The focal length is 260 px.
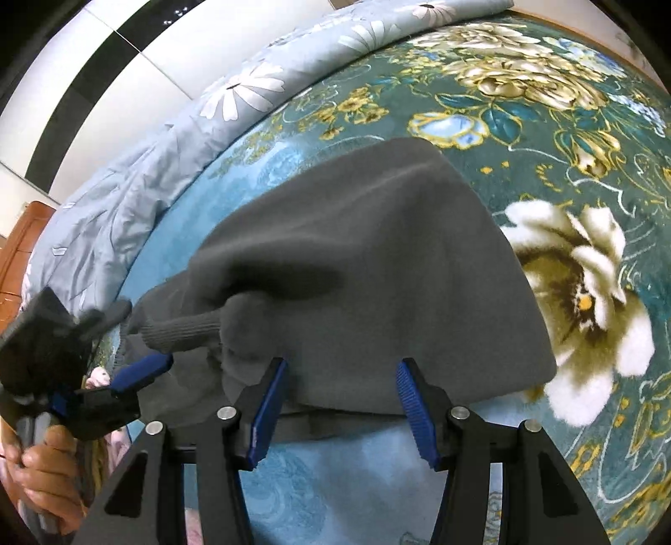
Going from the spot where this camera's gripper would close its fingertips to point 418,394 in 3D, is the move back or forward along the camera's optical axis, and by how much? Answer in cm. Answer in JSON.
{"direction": "back", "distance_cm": 4.7}

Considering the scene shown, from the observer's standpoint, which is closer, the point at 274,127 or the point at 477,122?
the point at 477,122

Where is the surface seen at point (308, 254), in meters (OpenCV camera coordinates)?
(-0.015, -0.018, 0.120)

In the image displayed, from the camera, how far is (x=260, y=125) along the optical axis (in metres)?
0.38

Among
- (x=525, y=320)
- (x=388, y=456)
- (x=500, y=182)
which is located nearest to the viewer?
(x=525, y=320)

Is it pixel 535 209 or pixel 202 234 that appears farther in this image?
pixel 202 234

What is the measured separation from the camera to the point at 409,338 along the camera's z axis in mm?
126

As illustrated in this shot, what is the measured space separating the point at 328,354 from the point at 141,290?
461 mm

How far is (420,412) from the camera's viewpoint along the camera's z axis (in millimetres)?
76

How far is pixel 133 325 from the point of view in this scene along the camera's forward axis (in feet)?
0.84

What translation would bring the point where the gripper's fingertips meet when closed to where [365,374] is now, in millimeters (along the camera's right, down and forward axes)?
(12, 6, -2)

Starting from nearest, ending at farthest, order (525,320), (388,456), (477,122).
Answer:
(525,320) → (388,456) → (477,122)

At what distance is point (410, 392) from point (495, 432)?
0.120 ft

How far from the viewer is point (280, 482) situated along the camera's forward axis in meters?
0.16

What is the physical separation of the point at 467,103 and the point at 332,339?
283 millimetres

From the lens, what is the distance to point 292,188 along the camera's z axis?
15.4cm

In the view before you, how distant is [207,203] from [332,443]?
378 millimetres

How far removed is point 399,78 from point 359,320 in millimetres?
358

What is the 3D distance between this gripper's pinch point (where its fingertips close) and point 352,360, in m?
0.005

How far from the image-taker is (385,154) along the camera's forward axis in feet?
0.52

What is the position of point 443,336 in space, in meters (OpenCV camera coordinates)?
(0.053, 0.023, 0.123)

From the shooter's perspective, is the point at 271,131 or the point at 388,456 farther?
the point at 271,131

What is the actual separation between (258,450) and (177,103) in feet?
5.43

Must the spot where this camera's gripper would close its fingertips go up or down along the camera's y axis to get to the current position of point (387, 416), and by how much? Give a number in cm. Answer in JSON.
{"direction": "down", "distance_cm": 4.1}

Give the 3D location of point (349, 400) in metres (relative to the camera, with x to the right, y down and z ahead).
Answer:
(0.005, 0.058, 0.128)

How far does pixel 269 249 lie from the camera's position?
12.0cm

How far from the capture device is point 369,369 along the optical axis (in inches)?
5.01
